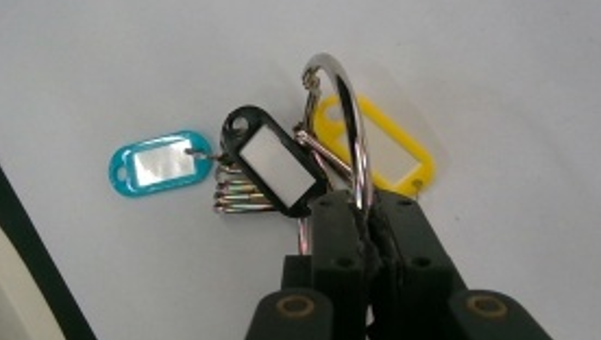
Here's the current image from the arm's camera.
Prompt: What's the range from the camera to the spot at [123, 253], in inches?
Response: 8.0 inches.

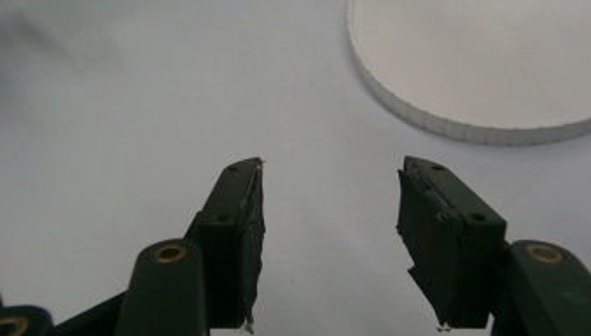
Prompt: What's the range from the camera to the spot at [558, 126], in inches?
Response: 6.7 inches.

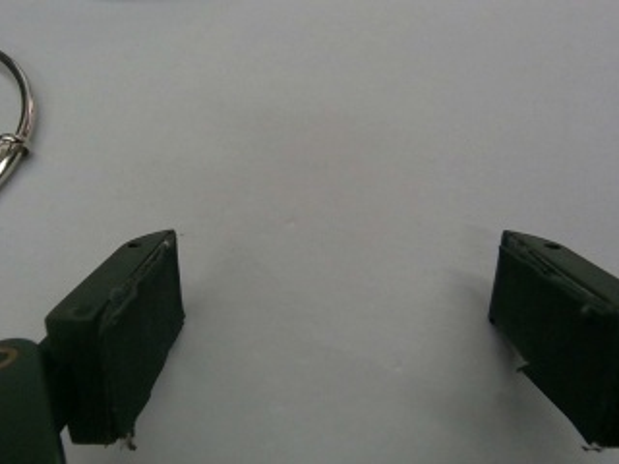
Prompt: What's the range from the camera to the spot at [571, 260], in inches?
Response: 3.0 inches.

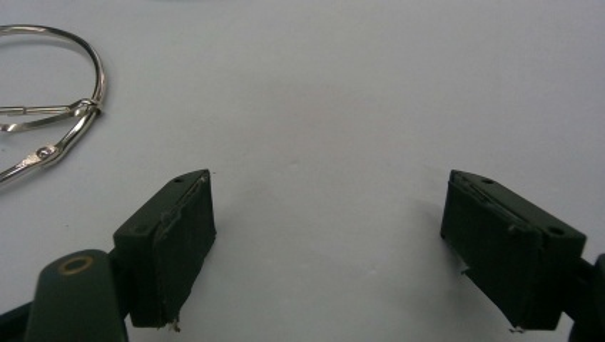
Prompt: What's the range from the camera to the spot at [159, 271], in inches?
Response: 2.4 inches.

